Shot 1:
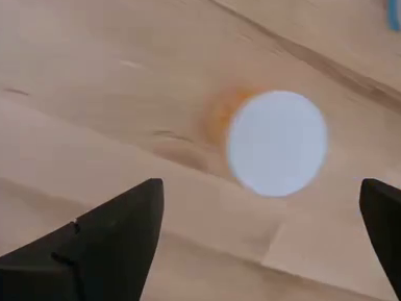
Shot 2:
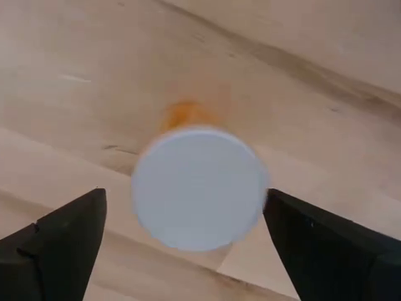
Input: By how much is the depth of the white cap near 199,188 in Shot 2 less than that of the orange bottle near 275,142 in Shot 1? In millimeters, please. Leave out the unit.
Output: 53
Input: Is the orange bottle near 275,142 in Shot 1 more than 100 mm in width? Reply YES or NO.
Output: NO
